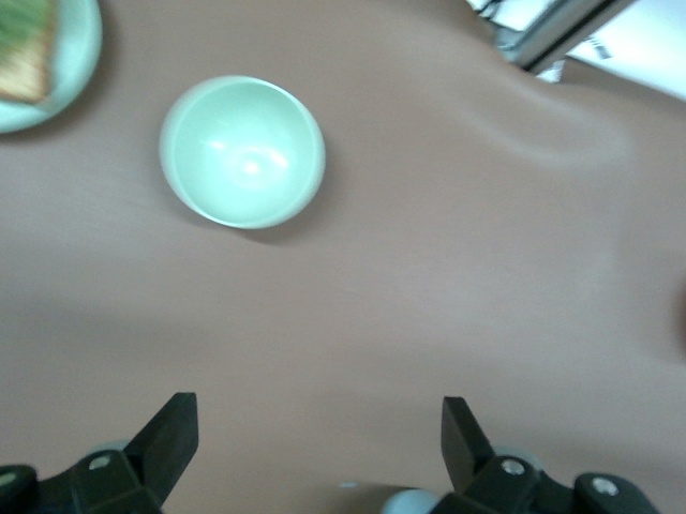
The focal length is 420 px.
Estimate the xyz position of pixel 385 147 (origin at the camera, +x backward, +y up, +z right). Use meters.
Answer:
(-0.442, 0.122, 0.041)

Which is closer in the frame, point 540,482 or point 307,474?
point 540,482

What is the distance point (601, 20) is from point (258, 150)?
0.34 m

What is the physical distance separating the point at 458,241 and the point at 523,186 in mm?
101

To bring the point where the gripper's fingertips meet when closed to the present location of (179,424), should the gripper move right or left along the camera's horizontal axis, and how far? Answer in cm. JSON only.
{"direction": "left", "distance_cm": 4.5}

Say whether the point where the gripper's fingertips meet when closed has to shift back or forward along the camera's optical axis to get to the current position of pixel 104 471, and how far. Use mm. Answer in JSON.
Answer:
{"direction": "back", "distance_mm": 63}

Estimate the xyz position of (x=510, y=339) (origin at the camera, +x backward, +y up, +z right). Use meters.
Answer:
(-0.455, -0.086, 0.181)

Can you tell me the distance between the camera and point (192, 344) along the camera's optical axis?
1.331 ft

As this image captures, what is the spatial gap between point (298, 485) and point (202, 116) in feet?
1.22

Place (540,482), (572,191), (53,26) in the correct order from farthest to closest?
(572,191) → (53,26) → (540,482)

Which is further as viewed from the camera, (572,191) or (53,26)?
(572,191)

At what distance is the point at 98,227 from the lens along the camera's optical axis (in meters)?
0.40

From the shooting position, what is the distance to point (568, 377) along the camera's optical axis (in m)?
0.46

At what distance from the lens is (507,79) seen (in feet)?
1.53

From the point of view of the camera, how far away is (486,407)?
44.8cm

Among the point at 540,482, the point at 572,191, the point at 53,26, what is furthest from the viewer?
the point at 572,191

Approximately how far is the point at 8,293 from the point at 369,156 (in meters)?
0.37

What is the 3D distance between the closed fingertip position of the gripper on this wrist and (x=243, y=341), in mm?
266

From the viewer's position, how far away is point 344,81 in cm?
43.8

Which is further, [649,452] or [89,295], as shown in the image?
[649,452]

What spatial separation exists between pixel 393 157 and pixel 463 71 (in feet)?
0.43

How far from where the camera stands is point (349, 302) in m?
0.43

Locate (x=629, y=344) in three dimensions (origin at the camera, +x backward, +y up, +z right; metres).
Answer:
(-0.477, -0.096, 0.329)

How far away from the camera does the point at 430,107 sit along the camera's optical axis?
0.45 metres

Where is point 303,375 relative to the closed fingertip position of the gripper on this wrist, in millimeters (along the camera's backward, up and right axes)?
(-256, -53, -33)

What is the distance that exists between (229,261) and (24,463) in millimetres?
260

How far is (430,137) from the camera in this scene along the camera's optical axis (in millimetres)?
450
